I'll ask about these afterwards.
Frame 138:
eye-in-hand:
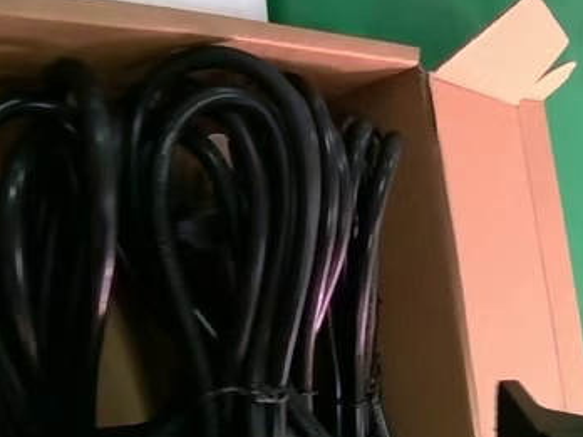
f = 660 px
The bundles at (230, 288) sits 0.173 m from the camera.
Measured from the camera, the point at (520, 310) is 0.335 m away.
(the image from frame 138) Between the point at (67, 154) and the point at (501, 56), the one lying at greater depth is the point at (501, 56).
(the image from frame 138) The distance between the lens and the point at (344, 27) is 0.283 m.
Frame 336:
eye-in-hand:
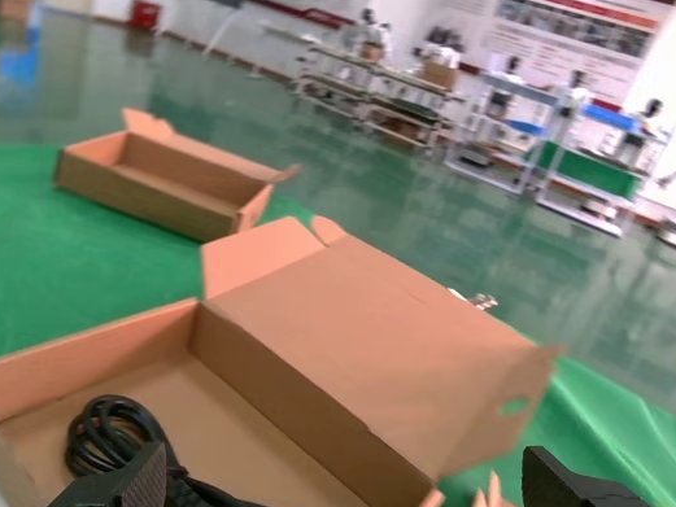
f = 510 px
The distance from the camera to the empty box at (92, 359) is 0.361 m.
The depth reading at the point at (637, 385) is 2.511 m.
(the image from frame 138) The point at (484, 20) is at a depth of 0.384 m.
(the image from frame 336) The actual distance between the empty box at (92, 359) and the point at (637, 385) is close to 2.770 m.
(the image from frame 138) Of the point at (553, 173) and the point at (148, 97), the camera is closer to the point at (148, 97).
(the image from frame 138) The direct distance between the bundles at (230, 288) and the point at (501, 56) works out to 0.189 m.
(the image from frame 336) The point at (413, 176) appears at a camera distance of 4.947 m.
